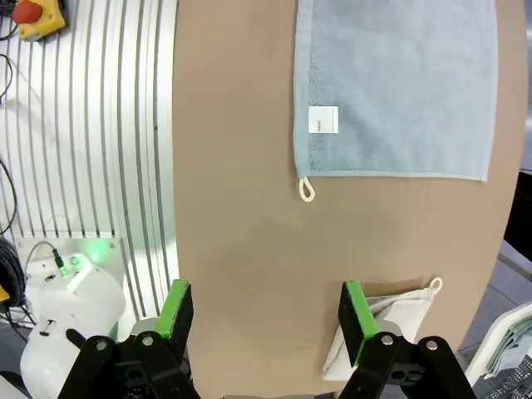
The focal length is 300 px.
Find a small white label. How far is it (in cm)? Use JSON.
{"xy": [322, 116], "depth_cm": 33.7}
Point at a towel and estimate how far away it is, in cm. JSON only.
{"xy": [396, 76], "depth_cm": 33.4}
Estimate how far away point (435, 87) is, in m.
0.346
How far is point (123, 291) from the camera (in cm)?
50.2
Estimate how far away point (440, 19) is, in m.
0.315
